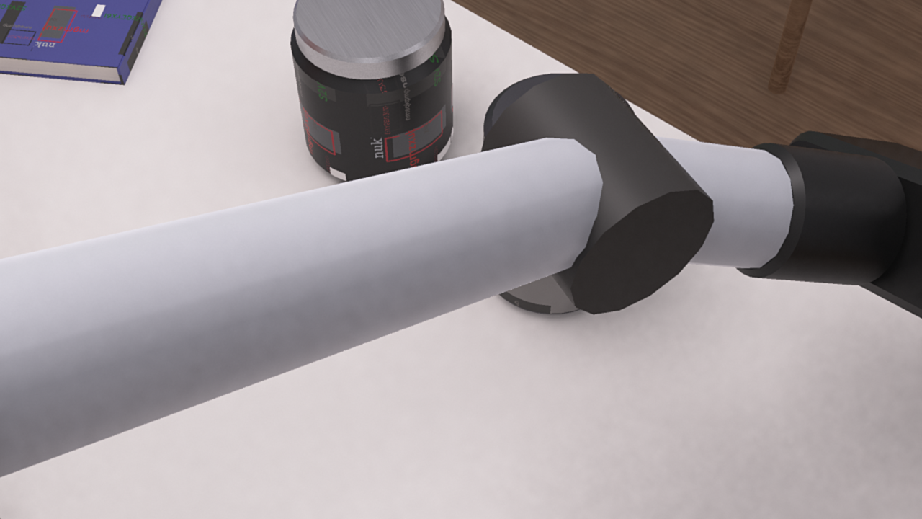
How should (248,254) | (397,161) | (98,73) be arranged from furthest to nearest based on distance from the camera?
(98,73)
(397,161)
(248,254)

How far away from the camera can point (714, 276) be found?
2.090 feet

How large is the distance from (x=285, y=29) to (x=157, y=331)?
534mm

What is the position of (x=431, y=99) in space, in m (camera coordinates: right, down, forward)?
(-0.016, -0.087, 0.637)

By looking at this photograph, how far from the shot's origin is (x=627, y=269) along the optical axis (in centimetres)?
40.3

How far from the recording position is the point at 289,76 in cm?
73.5

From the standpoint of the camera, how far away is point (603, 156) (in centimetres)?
38.9

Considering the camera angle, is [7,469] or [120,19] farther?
[120,19]

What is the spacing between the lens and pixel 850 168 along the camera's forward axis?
17.31 inches

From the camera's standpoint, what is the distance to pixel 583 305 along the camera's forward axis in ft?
1.328

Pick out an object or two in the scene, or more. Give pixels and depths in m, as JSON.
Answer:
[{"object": "jar", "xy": [373, 83], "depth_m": 0.613}]

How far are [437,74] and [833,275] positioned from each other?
0.261 m

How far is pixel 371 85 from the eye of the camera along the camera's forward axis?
61.3 cm

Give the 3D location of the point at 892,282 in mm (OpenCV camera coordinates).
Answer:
(165, 9, 450)

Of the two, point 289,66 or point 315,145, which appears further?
point 289,66

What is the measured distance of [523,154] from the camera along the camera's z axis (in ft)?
1.221

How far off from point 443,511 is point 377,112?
212 millimetres

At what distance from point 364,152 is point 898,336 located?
0.301m
